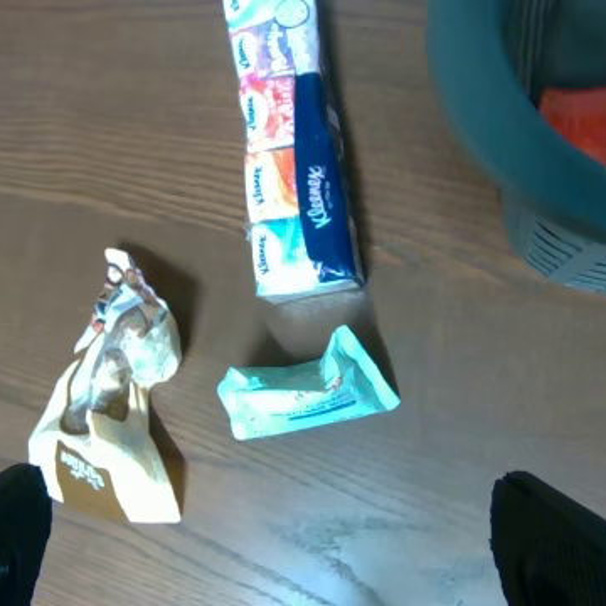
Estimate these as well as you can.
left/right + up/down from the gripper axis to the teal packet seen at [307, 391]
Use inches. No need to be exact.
right by 1; down by 6
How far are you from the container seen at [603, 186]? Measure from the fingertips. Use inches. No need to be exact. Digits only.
4
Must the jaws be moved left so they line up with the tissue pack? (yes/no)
no
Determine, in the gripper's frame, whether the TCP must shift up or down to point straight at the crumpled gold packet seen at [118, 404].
down
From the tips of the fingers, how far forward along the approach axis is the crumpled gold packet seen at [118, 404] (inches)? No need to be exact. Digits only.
11
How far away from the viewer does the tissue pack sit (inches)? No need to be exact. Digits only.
15
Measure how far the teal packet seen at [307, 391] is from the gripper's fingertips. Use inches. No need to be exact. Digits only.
11
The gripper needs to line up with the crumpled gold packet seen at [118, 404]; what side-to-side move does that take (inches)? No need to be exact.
left by 5
